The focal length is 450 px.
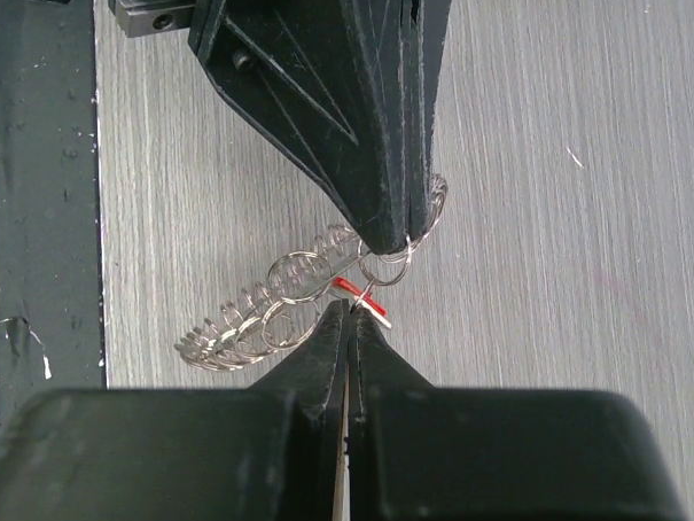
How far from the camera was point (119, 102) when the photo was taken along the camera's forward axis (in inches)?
11.41

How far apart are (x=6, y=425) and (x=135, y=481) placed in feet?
1.007

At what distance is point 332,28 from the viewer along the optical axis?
0.107m

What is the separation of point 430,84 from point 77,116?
25.4cm

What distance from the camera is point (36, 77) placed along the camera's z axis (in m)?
0.277

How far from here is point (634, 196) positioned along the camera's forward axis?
400 mm

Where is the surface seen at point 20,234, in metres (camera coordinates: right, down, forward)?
(-0.196, -0.015, 0.270)

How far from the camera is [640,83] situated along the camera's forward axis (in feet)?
1.348

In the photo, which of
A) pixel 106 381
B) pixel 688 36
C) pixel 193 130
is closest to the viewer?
pixel 106 381

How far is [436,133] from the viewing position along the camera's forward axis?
0.350m

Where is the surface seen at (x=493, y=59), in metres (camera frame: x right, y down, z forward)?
(0.122, -0.167, 0.369)

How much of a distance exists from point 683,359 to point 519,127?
26.3 centimetres

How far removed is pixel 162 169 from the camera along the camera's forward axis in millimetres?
294

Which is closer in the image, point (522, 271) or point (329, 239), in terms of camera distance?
point (329, 239)

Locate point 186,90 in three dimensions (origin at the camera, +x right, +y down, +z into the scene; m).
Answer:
(-0.107, -0.114, 0.301)

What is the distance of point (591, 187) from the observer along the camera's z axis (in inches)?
15.26

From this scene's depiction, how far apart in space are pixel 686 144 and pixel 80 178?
0.516m

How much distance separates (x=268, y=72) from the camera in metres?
0.133

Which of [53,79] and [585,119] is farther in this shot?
[585,119]

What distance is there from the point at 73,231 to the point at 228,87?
0.198 metres

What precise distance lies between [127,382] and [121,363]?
0.013 metres

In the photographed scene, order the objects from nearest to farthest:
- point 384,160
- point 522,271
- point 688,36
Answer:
point 384,160 → point 522,271 → point 688,36

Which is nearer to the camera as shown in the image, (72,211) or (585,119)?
(72,211)
